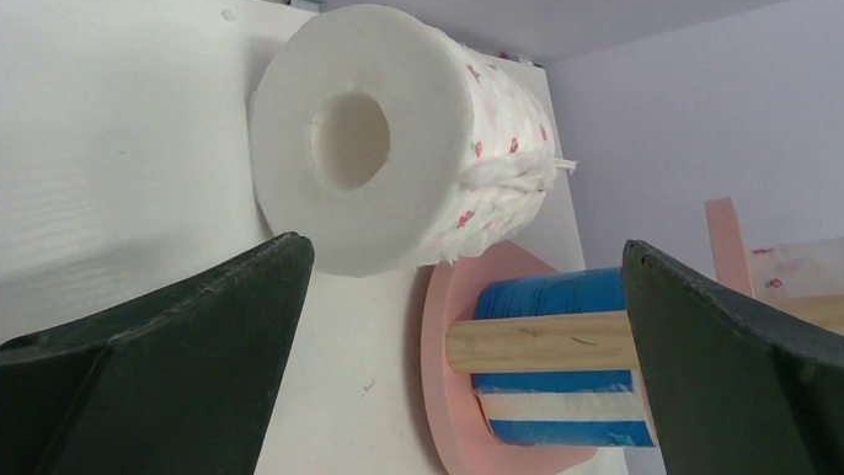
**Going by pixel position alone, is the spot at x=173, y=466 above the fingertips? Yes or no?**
no

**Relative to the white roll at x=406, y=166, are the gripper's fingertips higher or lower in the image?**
lower

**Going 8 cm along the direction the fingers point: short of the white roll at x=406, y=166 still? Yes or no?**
no

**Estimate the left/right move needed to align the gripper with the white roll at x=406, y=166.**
left by 2.4 cm

